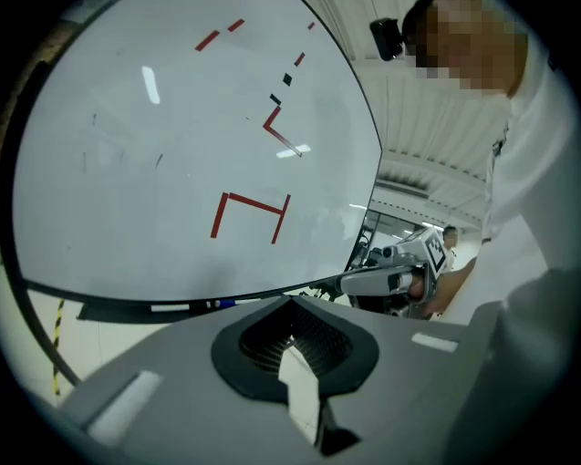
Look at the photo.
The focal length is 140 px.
Input: What's the z-distance of the surface at (x=206, y=230) from the camera, in cm? Answer in JSON.
Output: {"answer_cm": 20.9}
Input: So how far away from us is the surface at (x=406, y=308) in this picture, in cm? Answer in JSON.
Output: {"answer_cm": 15.6}
Input: At what distance from the camera does the surface at (x=389, y=234) appear, in cm? Answer in JSON.
Output: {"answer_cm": 435.2}
Input: Please give distance of the surface at (x=254, y=233) from the surface at (x=406, y=308). Answer in cm. Answer in JSON.
Output: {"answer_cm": 30.2}
Input: whats closer to the camera the surface at (x=193, y=300) or the surface at (x=403, y=188)
Answer in JSON.
Output: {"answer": "surface at (x=193, y=300)"}
Input: From the camera, how far is the surface at (x=254, y=233), in cm? Answer in JSON.
Output: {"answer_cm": 28.2}
